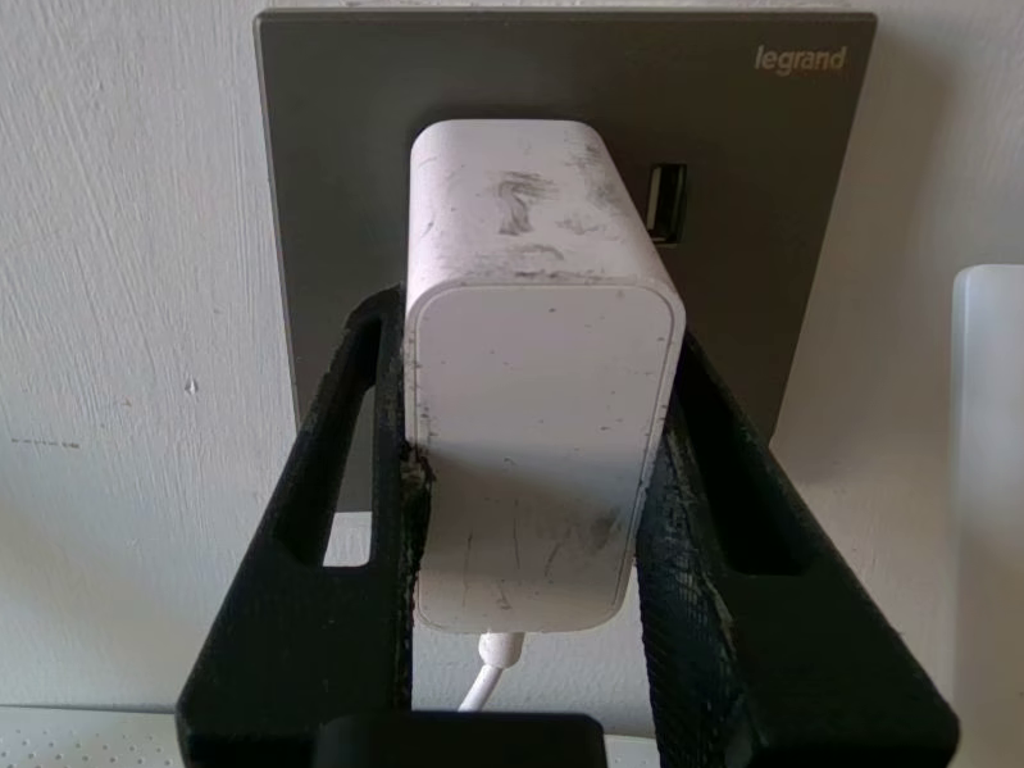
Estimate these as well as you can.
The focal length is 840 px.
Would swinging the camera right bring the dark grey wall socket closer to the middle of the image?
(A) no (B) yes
(B)
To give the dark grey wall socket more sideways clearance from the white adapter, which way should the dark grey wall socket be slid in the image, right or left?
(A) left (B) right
(B)
